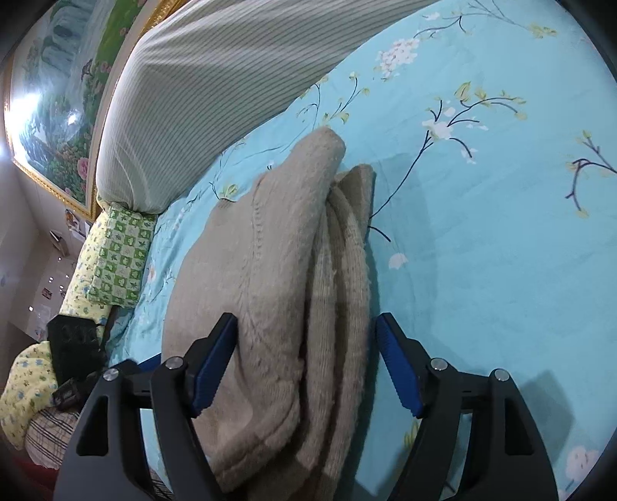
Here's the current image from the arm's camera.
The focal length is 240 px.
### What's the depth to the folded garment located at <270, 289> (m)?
0.103m.

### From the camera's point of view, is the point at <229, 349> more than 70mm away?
Yes.

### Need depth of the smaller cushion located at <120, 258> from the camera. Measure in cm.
59.4cm.

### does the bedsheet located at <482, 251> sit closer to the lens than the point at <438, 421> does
No.

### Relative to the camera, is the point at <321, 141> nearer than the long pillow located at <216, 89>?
Yes.

